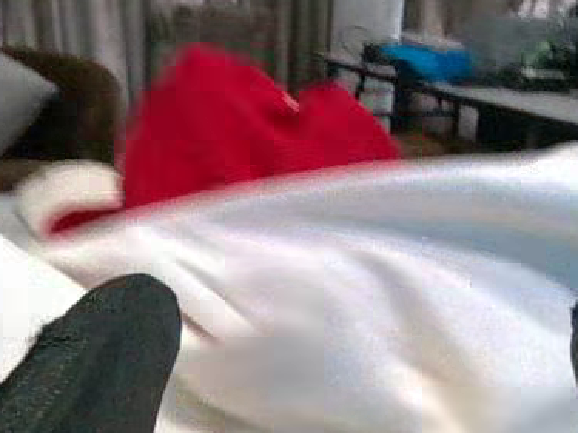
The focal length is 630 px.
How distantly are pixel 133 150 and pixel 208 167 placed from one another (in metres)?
0.037

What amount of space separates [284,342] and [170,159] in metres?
0.154

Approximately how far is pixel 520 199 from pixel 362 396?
7.0cm

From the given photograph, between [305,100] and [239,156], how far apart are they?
60 mm

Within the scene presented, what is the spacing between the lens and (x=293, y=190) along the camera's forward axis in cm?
19.3

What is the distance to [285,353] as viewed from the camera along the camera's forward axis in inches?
5.92

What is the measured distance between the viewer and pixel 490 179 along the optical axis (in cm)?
16.9

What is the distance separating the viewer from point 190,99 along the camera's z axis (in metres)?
0.306

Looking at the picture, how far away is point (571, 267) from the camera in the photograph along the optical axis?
163 millimetres

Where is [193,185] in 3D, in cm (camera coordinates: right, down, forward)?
(-4.1, -1.3, 27.8)

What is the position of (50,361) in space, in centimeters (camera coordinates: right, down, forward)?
(-2.7, 1.6, 7.1)

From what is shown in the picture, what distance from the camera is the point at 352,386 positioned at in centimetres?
14.5

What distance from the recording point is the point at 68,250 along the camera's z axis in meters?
0.186

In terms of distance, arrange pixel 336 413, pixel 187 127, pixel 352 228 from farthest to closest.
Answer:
pixel 187 127 > pixel 352 228 > pixel 336 413

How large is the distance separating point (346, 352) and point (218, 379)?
0.104 ft

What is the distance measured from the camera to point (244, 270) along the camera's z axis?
0.173 m

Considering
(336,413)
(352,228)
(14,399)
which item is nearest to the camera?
(14,399)

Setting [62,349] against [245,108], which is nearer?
[62,349]

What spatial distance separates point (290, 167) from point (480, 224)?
5.18 inches

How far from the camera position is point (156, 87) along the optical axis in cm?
31.5

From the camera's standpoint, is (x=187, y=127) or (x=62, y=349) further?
(x=187, y=127)

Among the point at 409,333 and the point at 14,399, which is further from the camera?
the point at 409,333

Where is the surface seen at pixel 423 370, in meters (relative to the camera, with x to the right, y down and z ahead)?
(0.033, 0.038, 0.151)
